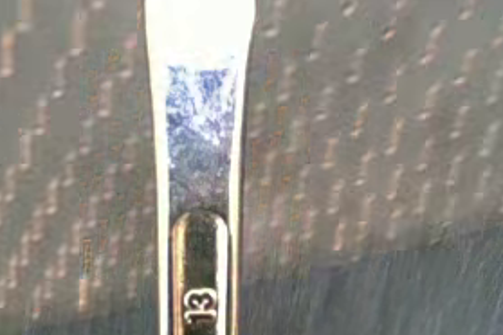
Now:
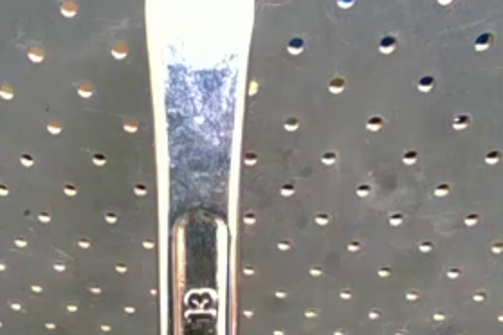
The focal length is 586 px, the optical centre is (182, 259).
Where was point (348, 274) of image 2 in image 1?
[317, 89]
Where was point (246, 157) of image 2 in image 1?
out of view
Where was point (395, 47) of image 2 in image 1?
out of view
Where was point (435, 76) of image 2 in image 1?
out of view
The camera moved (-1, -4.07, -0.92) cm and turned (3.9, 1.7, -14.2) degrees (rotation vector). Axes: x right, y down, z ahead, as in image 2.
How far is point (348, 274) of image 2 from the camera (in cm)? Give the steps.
Match in image 1: (317, 89)
Lens distortion: small
Without the rotation = (317, 89) rotated by (-3.9, -1.7, 14.2) degrees = (329, 167)
Disparity in y = 167 − 274 = -107 px
Pixels from centre = 167 − 259 = -92 px
Depth = (focal length × move down − pixels from centre × move ahead) / disparity = (586 × (-4.07) − (-92) × (-0.92)) / (-107) = (-2385.02 − 84.64) / (-107) = -2469.66 / (-107) = 23.1 cm
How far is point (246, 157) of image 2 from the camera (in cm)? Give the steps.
Match in image 1: out of view, so can't triangulate
Depth by eye ≈ 19.7 cm
